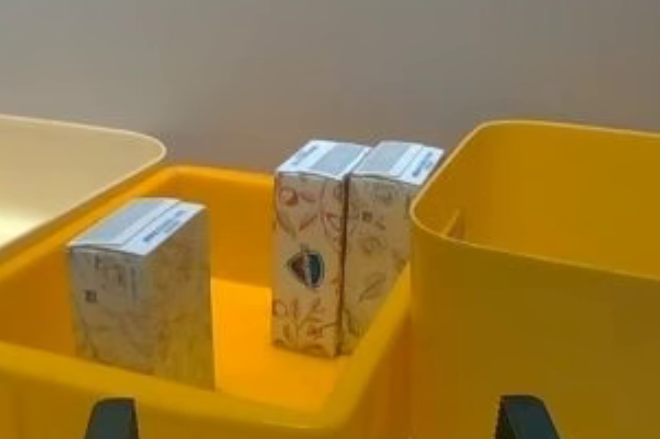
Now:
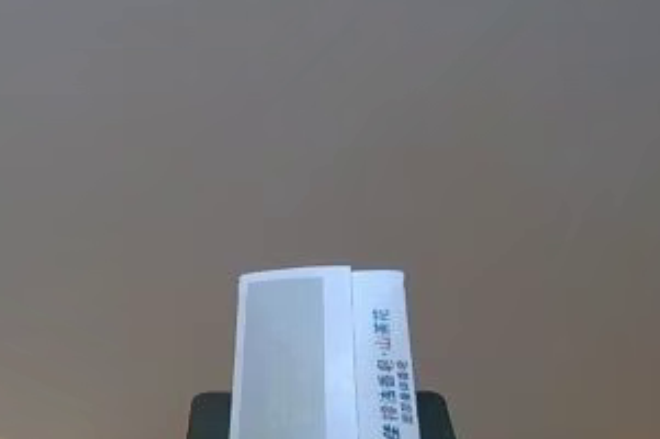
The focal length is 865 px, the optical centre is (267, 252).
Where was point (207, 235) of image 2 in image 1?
out of view
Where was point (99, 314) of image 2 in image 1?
[157, 3]
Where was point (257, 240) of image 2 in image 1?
out of view
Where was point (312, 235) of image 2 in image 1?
out of view
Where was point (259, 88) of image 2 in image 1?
out of view
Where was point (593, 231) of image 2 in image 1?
out of view
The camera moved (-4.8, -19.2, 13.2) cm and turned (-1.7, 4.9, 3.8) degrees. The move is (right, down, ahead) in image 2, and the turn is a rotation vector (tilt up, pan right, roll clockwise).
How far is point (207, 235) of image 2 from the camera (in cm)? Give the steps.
Match in image 1: out of view, so can't triangulate
Depth ≈ 35.6 cm
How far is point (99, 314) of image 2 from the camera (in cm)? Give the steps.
Match in image 1: (157, 3)
Lens distortion: small
Without the rotation = (157, 3) rotated by (1.7, -4.9, -3.8) degrees = (62, -19)
Disparity in y = -19 - 314 = -333 px
Pixels from centre = -19 - 252 = -271 px
Depth = (focal length × move down - pixels from centre × move ahead) / disparity = (865 × (-19.2) - (-271) × 13.2) / (-333) = (-16608 - (-3577.2)) / (-333) = -13030.8 / (-333) = 39.1 cm
